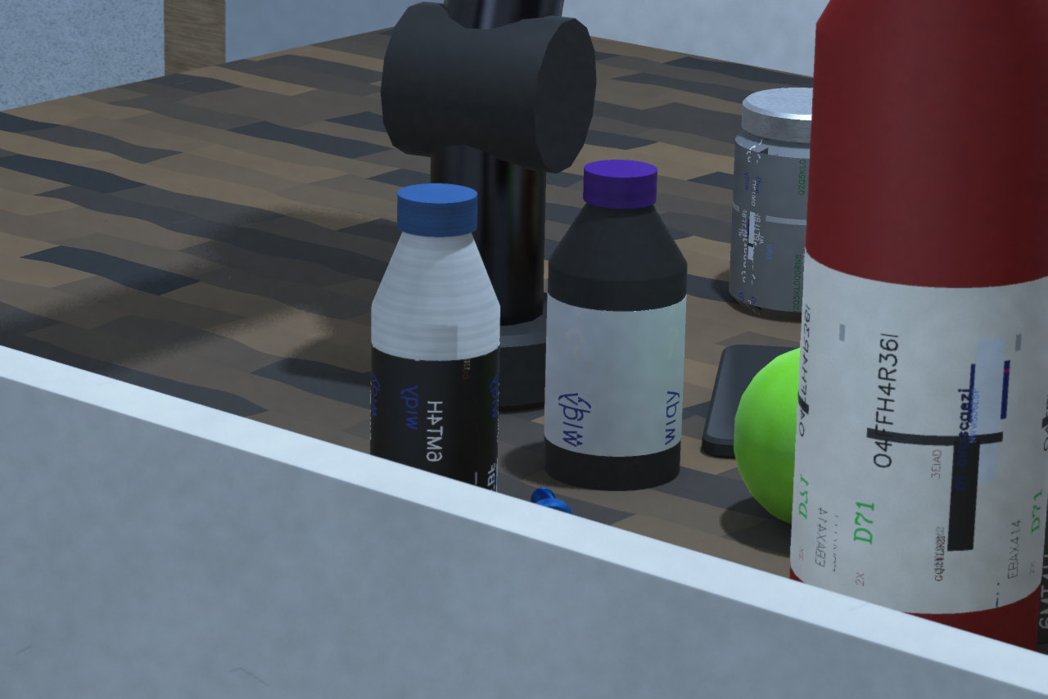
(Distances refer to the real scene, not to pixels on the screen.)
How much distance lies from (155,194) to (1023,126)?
808 millimetres

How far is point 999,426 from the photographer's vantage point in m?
1.101

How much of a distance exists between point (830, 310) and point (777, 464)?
0.179 metres

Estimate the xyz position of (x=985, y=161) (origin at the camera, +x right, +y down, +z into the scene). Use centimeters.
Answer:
(15.0, -6.1, 107.0)

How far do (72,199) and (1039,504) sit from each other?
0.788m

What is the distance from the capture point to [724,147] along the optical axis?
1925 mm

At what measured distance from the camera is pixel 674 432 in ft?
4.445

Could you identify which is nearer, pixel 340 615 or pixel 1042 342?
pixel 340 615

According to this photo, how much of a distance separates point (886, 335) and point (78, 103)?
999 millimetres

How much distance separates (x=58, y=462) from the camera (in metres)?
0.926

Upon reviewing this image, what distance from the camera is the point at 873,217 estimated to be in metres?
1.083

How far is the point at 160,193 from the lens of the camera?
179.5 centimetres

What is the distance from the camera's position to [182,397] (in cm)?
145.3

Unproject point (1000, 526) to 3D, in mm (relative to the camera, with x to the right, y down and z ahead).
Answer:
(162, 60, 1113)

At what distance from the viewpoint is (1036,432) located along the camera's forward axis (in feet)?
3.655

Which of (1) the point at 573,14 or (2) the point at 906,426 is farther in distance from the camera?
(1) the point at 573,14

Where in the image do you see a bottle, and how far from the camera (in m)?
[615,338], 1.328 m

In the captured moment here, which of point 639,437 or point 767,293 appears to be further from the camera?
point 767,293
